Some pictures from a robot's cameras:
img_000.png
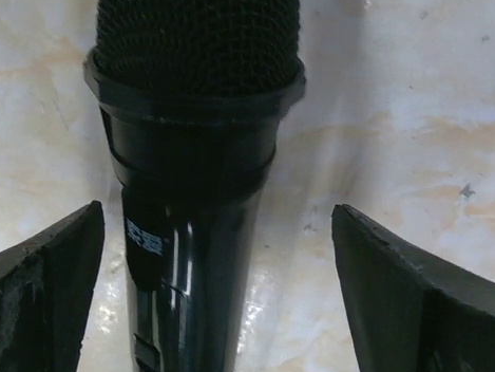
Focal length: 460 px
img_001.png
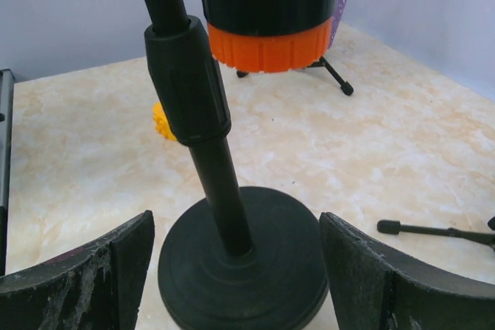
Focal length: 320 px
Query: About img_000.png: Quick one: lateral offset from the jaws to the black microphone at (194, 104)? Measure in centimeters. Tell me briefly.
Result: 0.3 cm left, more or less.
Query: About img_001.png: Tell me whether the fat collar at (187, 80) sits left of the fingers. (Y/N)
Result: Y
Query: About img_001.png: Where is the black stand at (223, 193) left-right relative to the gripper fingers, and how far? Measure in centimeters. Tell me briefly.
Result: Probably 0.6 cm left.
